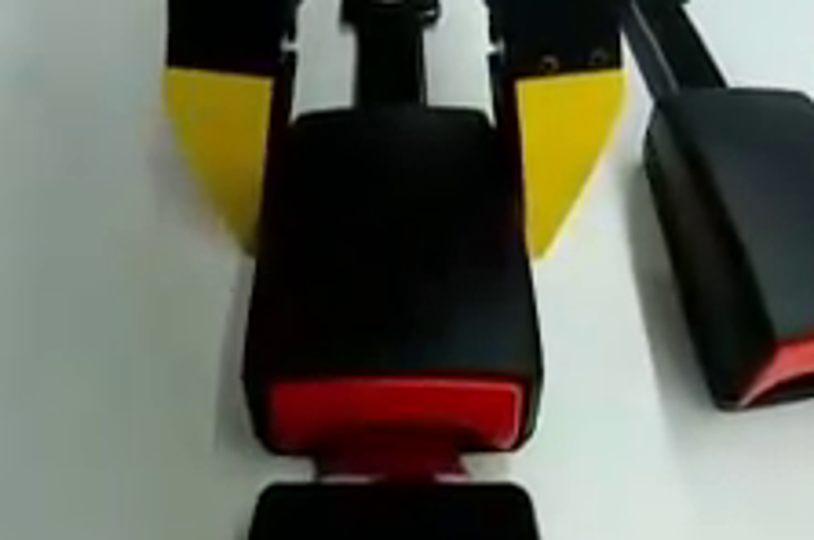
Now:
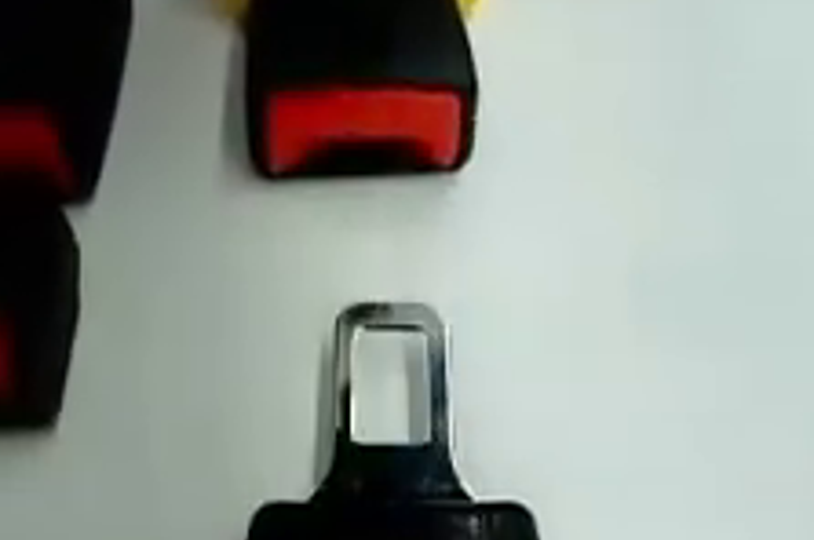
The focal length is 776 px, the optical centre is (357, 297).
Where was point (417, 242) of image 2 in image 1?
out of view
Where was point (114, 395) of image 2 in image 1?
out of view
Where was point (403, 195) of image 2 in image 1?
out of view
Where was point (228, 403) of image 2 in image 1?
out of view
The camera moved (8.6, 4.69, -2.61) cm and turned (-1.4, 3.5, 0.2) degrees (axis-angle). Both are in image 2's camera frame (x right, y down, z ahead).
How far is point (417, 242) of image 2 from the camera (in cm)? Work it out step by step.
Match in image 1: out of view, so can't triangulate
Depth ≈ 17.8 cm
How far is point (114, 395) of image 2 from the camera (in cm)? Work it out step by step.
Match in image 1: out of view, so can't triangulate
Depth ≈ 15.6 cm
